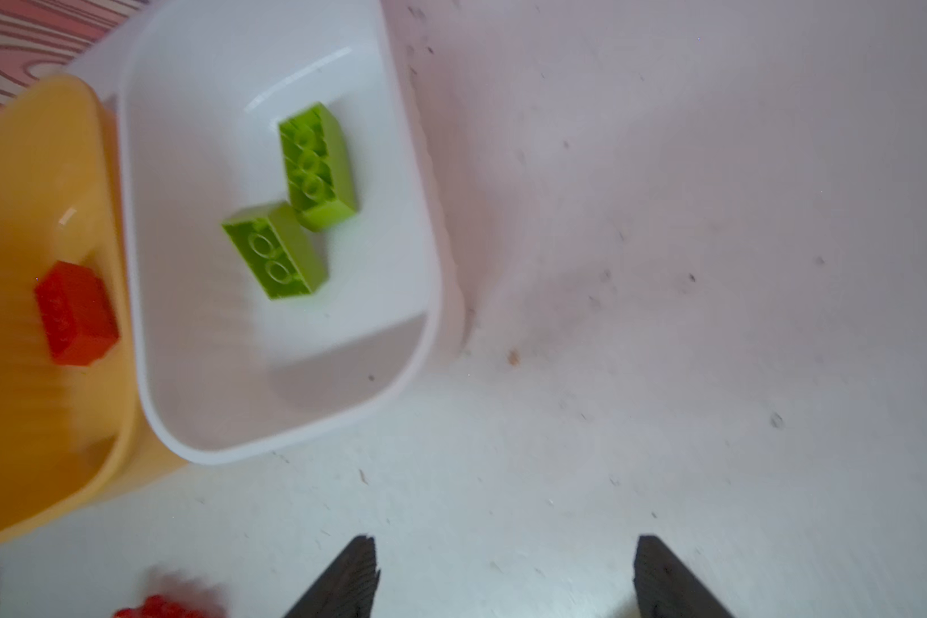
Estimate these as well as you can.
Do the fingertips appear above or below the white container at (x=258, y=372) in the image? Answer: below
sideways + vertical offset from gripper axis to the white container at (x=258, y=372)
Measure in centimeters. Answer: left: 14.6 cm, then down: 3.6 cm
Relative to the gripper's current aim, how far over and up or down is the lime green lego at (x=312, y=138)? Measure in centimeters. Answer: left: 11.2 cm, then up: 8.5 cm
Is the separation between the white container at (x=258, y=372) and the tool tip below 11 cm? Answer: no
